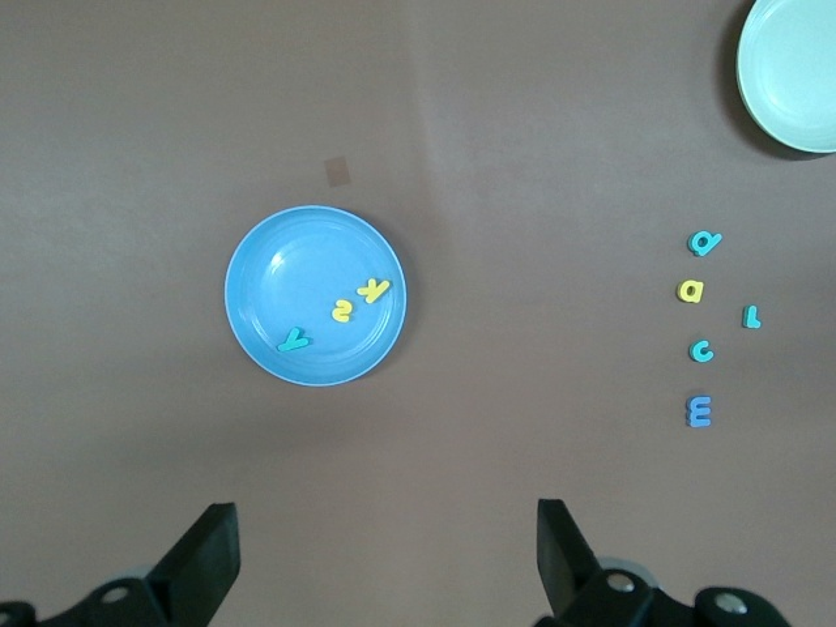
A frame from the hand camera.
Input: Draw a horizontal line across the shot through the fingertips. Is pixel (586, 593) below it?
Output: yes
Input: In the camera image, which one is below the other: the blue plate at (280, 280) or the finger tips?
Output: the finger tips
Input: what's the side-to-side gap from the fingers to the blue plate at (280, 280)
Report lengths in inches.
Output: 6 in to the left
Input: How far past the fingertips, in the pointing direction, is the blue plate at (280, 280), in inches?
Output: ~16 in
